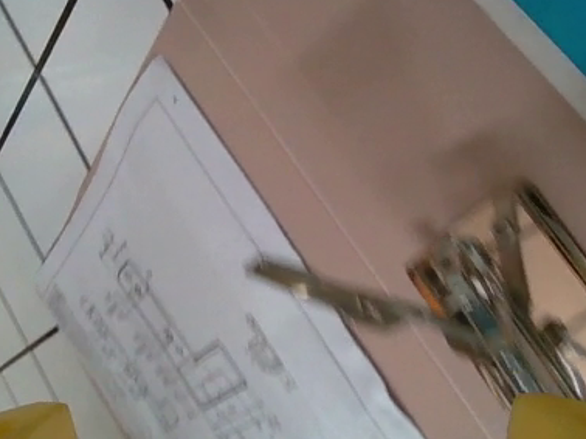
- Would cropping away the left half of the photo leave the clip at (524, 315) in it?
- Yes
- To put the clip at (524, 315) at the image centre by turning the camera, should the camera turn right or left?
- Right
